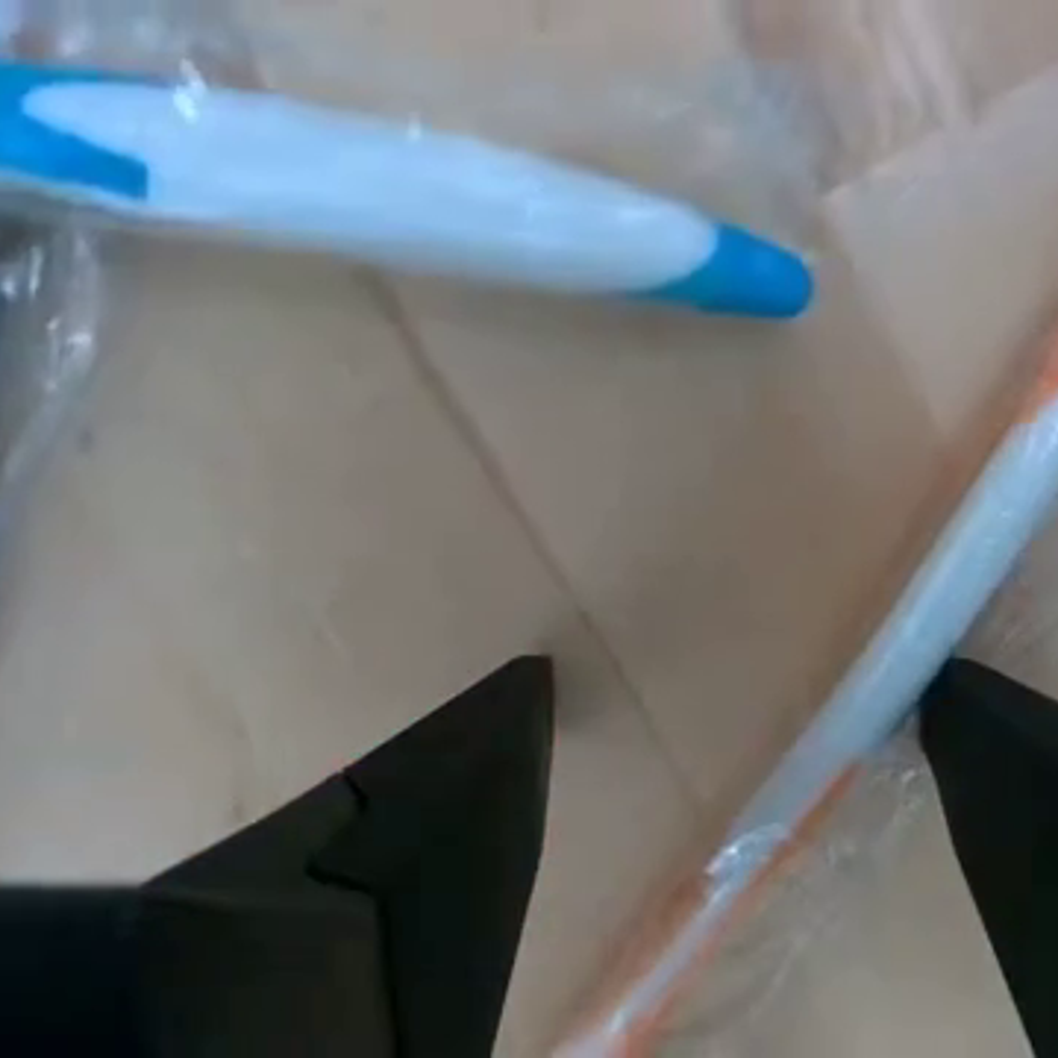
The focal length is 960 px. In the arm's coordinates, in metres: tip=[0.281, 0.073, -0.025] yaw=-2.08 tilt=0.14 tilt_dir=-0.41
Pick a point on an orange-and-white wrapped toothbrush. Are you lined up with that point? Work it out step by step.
Orange-and-white wrapped toothbrush: at (965, 601)
Spot straight below the gripper: (747, 694)
Gap right in the image ≈ 0.020 m
Gap up in the image ≈ 0.016 m
Image right, in the arm's axes = (cos(yaw), sin(yaw)) = (cos(-2.08), sin(-2.08)) = (-0.487, -0.873)
Image up, in the arm's axes = (-sin(yaw), cos(yaw)) = (0.873, -0.487)
Move = gap right * image right + gap up * image up = 0.020 * (-0.487, -0.873) + 0.016 * (0.873, -0.487) = (0.004, -0.025) m
Goal = tip + move = (0.281, 0.073) + (0.004, -0.025) = (0.285, 0.048) m
Length of the move = sqrt(0.004^2 + (-0.025)^2) = 0.025 m
Lined up (within 0.02 m)? 0.025 >= 0.02, so no
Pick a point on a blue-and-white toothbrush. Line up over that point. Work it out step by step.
Blue-and-white toothbrush: at (304, 163)
Spot straight below the gripper: (747, 694)
Gap right in the image ≈ -0.038 m
Gap up in the image ≈ 0.053 m
Image right, in the arm's axes = (cos(yaw), sin(yaw)) = (cos(-2.08), sin(-2.08)) = (-0.487, -0.873)
Image up, in the arm's axes = (-sin(yaw), cos(yaw)) = (0.873, -0.487)
Move = gap right * image right + gap up * image up = -0.038 * (-0.487, -0.873) + 0.053 * (0.873, -0.487) = (0.065, 0.007) m
Goal = tip + move = (0.281, 0.073) + (0.065, 0.007) = (0.346, 0.080) m
Length of the move = sqrt(0.065^2 + 0.007^2) = 0.065 m
Already lined up (within 0.02 m)? 0.065 >= 0.02, so no
